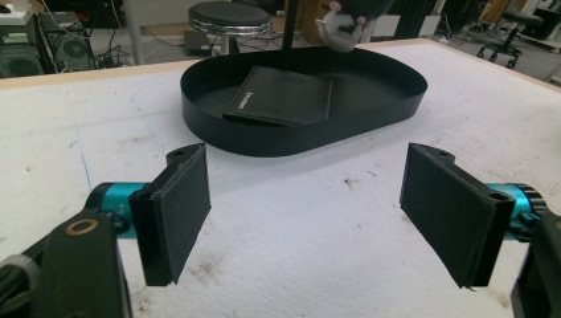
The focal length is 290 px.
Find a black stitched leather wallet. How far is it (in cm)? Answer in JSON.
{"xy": [281, 98], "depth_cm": 29.4}
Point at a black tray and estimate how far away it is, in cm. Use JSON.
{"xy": [379, 86], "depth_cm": 38.7}
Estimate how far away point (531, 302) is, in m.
0.07
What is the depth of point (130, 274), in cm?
15.2
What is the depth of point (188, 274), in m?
0.16
